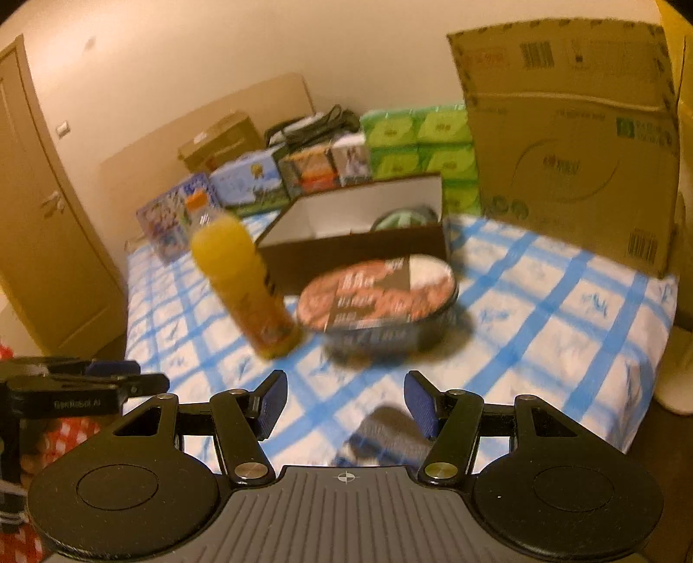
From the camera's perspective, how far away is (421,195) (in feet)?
2.165

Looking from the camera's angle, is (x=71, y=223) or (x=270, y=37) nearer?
(x=71, y=223)

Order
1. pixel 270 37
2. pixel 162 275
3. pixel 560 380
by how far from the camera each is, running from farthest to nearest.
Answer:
pixel 270 37 > pixel 162 275 > pixel 560 380

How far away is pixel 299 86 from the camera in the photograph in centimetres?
172.1

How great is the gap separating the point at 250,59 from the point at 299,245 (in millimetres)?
1756

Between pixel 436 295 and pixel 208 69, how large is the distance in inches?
75.52

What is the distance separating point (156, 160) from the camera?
145.2 centimetres

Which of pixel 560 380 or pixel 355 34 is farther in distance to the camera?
pixel 355 34

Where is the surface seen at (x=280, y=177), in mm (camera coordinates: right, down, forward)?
(-211, -395, 981)

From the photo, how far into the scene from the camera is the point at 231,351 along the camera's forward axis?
542 millimetres

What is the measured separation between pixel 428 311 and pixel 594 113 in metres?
0.389

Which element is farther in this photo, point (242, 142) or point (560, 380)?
point (242, 142)

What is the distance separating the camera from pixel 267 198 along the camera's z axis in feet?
3.408

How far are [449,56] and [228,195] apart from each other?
0.982 m

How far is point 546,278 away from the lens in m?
0.448

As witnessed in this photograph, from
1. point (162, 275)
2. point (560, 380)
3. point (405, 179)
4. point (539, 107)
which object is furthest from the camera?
point (162, 275)

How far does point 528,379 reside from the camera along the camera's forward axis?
1.101 ft

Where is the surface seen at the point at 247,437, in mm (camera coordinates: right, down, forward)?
(-24, 33, 71)

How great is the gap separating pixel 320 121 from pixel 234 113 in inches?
18.79

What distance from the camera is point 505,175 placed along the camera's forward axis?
53.4cm

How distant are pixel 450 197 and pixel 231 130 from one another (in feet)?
4.320

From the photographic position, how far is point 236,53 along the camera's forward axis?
1447 millimetres

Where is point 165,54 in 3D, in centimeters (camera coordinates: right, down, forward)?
(-102.5, -140.0, 123.1)
